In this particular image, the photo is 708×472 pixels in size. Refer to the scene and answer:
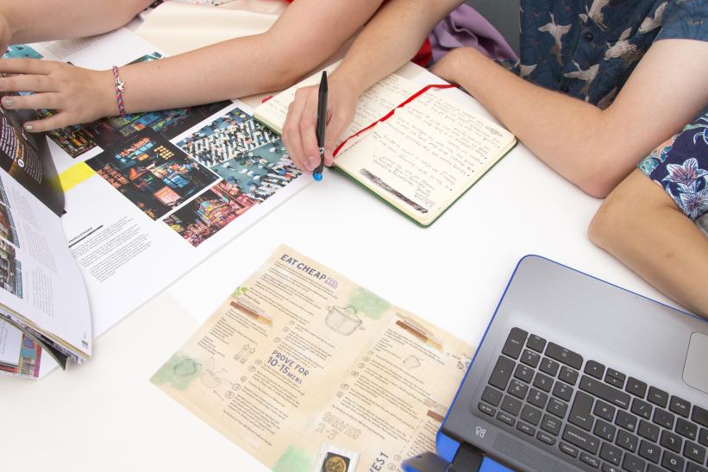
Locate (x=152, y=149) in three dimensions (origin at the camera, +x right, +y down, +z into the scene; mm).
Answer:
(-289, -123, 723)

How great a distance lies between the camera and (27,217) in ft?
1.84

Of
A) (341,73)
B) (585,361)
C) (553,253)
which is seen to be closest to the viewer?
(585,361)

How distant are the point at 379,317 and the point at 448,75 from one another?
0.45m

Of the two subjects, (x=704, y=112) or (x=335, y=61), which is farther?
(x=335, y=61)

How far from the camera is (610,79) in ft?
3.16

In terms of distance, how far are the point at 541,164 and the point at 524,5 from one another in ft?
1.55

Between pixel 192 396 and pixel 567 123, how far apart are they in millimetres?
589

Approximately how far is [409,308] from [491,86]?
390 millimetres

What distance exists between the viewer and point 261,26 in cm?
91

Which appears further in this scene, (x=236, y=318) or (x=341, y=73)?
(x=341, y=73)

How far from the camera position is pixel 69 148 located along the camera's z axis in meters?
0.72

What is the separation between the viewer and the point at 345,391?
52cm

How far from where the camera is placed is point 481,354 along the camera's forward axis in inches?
20.6

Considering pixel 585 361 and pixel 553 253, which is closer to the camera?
pixel 585 361

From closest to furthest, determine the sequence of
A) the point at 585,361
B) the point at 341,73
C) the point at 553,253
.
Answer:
the point at 585,361
the point at 553,253
the point at 341,73

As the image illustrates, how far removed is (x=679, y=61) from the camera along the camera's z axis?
26.5 inches

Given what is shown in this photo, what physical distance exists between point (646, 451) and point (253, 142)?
0.58 m

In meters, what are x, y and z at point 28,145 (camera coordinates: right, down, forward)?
(-0.43, -0.12, 0.65)

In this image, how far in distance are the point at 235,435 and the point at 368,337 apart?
0.17 meters

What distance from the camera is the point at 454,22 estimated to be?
1.10 meters

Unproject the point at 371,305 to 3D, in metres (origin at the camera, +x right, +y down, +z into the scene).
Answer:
(0.02, 0.08, 0.58)

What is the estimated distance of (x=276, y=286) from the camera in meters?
0.60
